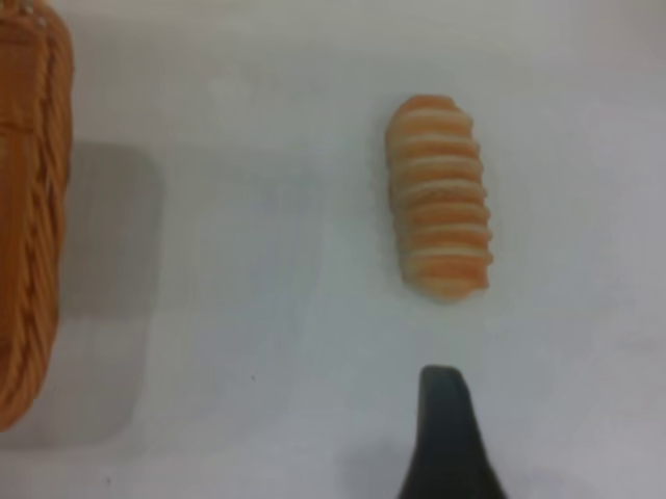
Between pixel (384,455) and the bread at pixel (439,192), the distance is 17.0 cm.
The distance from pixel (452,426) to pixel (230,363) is 32.2 cm.
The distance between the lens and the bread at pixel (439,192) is 40.9 cm.
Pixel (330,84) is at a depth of 48.2 cm.
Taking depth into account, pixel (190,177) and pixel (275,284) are 10.0 cm apart.
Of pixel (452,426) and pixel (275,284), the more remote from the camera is pixel (275,284).
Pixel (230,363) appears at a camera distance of 40.8 cm.
